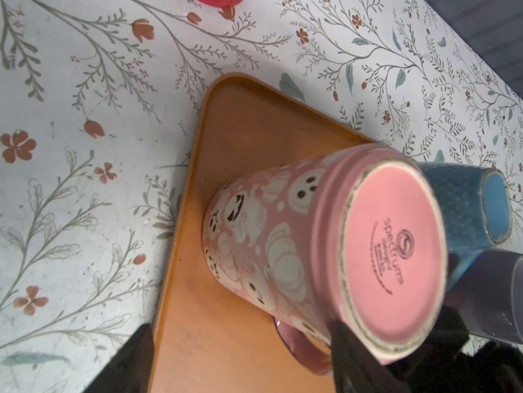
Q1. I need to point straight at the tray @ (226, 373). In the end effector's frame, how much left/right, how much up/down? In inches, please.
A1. left by 0.4 inches, then down by 4.4 inches

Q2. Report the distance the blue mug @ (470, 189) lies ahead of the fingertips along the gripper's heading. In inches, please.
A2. 3.9 inches

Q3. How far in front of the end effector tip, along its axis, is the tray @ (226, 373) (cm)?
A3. 5.4 centimeters

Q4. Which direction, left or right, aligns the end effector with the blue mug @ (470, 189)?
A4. right

